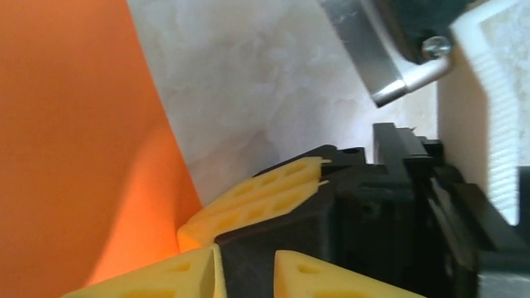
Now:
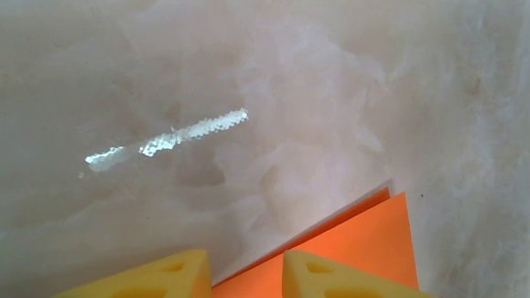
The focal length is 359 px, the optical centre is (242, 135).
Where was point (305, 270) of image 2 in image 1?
on the gripper
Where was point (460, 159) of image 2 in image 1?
out of view
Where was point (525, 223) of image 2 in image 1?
hidden
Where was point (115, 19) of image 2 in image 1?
out of view
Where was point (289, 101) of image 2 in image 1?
out of view
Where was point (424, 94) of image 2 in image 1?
out of view
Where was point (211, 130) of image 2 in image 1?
out of view
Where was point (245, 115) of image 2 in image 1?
out of view
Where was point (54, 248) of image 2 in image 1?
out of view
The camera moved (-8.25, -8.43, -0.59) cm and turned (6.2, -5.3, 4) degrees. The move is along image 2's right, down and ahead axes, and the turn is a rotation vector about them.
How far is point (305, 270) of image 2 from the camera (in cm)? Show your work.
Same point in image 1: it moves with the camera, so can't triangulate
Depth by eye ≈ 7.8 cm
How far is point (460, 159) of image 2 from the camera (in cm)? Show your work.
Same point in image 1: out of view, so can't triangulate
Depth by eye ≈ 16.7 cm
